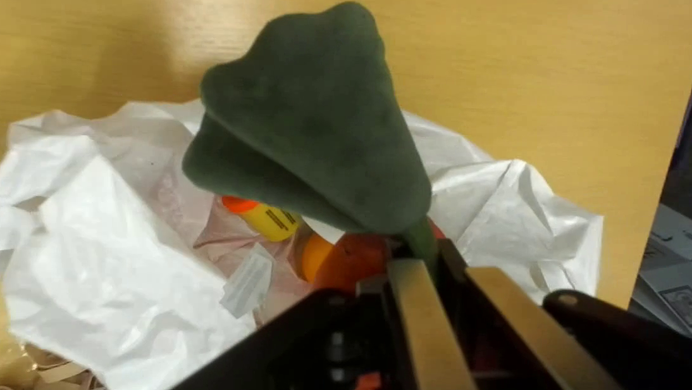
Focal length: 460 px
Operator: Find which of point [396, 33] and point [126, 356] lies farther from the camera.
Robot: point [396, 33]
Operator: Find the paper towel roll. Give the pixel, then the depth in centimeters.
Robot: not in the image
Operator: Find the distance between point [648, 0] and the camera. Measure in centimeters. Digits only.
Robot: 53.1
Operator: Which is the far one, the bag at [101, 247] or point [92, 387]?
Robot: point [92, 387]
